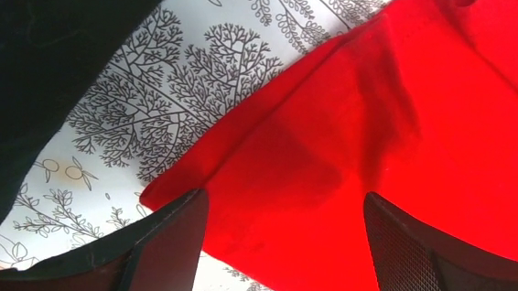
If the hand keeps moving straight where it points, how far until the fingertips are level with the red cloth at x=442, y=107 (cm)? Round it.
Still 3 centimeters.
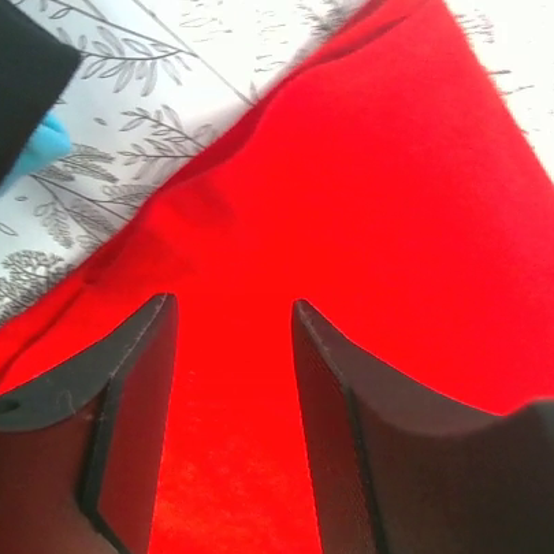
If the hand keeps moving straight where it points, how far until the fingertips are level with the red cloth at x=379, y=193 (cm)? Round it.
Still 5 centimeters.
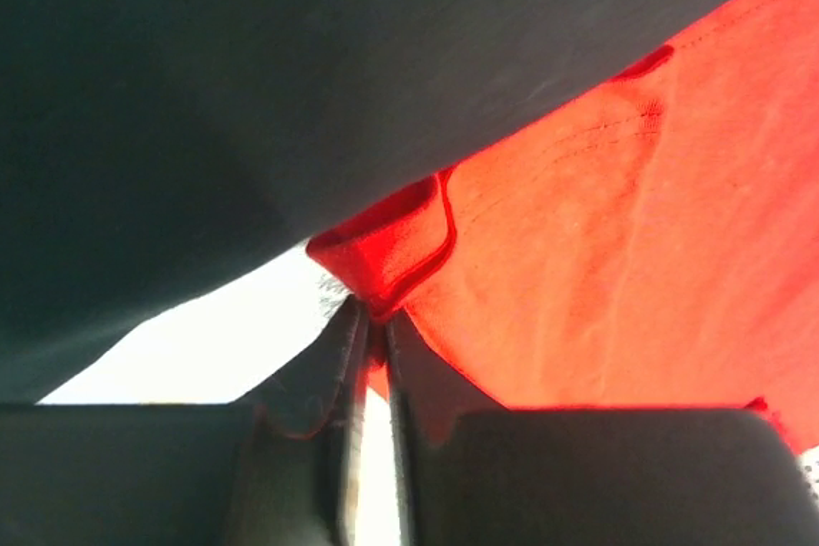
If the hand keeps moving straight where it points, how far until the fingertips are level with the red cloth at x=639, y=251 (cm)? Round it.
Still 5 centimeters.
